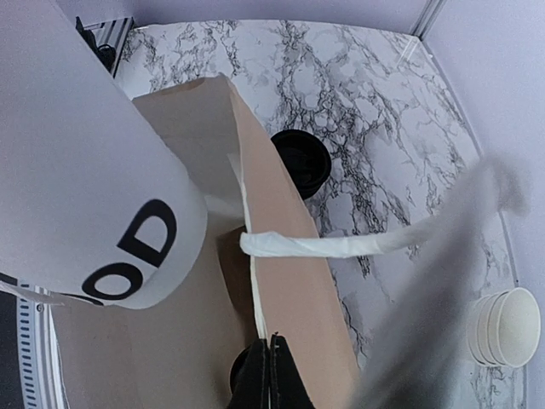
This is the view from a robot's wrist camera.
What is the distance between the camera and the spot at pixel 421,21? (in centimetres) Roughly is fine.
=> 59
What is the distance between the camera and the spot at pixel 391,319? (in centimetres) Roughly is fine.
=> 36
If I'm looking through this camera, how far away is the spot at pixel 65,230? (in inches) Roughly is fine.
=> 2
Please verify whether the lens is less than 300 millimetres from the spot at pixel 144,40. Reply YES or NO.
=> NO.
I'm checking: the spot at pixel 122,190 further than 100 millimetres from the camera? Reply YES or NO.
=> NO.
